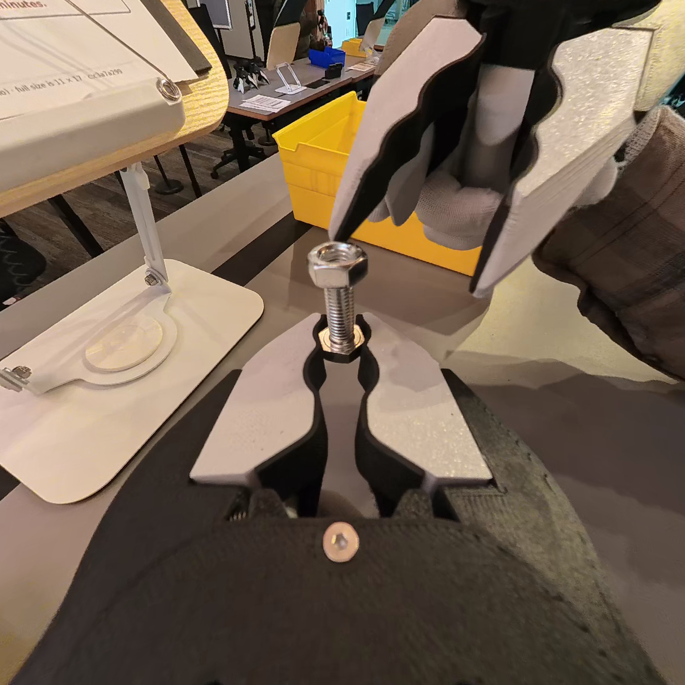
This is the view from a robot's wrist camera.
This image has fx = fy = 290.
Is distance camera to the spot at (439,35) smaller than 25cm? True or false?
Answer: True.
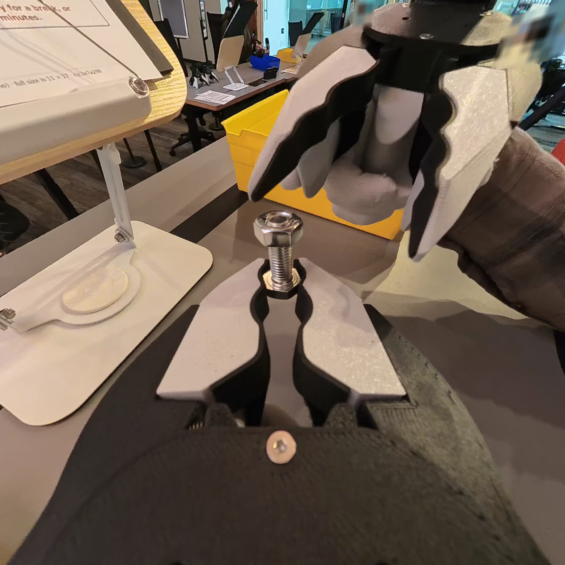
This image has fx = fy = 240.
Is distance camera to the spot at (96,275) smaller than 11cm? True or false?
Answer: False.
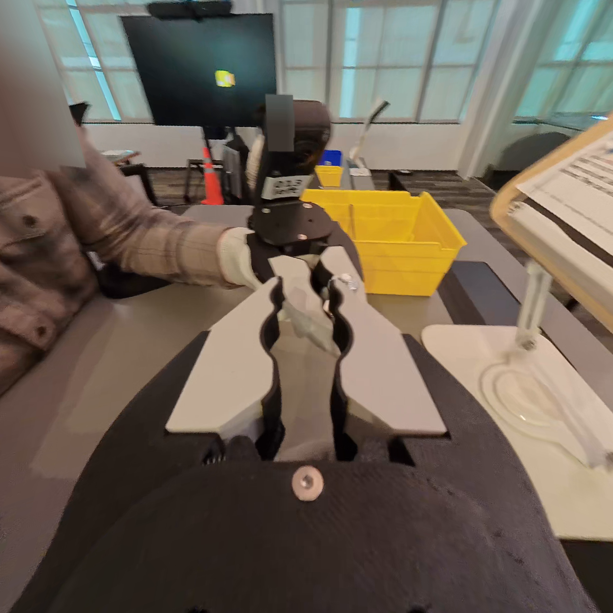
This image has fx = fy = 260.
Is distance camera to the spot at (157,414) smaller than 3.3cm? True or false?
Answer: False.
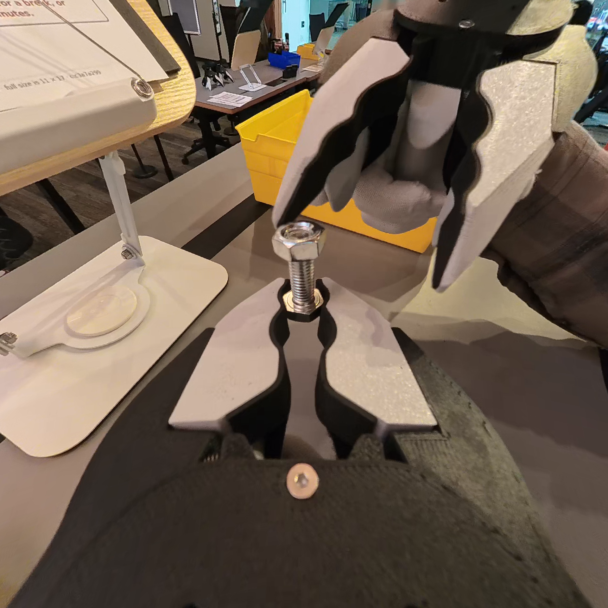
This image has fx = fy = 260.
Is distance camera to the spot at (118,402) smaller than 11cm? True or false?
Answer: False.
